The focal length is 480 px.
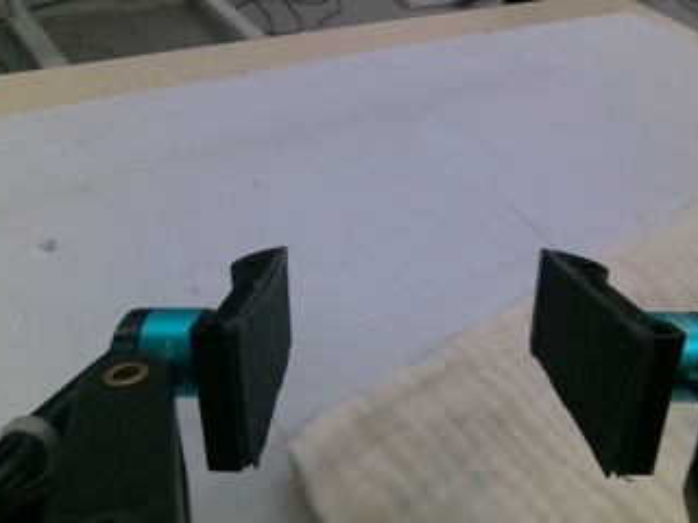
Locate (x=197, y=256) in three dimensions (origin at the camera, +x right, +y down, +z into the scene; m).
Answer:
(-0.059, -0.002, 0.186)

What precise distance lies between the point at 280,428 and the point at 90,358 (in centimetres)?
6.6

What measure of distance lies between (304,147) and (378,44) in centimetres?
13.8

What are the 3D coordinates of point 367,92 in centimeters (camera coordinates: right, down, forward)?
(1.1, -10.0, 28.0)

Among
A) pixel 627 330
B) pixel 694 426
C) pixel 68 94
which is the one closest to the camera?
pixel 627 330

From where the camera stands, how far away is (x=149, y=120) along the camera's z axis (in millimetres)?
238

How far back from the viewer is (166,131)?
23.4cm

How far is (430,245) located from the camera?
204mm

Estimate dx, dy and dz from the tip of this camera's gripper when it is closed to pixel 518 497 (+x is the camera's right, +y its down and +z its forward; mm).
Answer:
(34, 60, 20)

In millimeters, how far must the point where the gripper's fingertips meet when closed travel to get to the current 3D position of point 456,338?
53

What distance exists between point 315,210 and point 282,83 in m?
0.106

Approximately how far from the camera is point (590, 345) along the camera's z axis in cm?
8.0

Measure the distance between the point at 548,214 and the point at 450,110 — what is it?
3.63 inches

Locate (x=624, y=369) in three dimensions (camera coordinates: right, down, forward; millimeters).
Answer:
(42, 16, 69)

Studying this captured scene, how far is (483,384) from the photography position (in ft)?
0.490

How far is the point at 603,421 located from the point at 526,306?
4.00 inches

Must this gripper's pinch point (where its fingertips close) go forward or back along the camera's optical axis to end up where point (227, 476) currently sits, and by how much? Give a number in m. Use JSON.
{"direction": "forward", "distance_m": 0.023}

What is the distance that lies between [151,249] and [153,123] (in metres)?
0.084

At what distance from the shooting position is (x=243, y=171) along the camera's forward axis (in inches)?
8.72

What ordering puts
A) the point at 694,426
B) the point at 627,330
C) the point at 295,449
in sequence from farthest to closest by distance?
the point at 694,426
the point at 295,449
the point at 627,330

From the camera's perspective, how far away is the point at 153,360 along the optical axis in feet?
0.235

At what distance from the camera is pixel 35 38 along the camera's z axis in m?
1.368

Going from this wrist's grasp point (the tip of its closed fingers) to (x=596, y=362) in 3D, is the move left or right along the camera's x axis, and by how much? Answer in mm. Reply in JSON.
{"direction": "right", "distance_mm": 28}

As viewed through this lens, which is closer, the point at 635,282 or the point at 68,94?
the point at 635,282

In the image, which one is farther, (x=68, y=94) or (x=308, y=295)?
(x=68, y=94)

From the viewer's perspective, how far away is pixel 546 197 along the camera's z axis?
236 mm

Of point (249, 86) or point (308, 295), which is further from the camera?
point (249, 86)
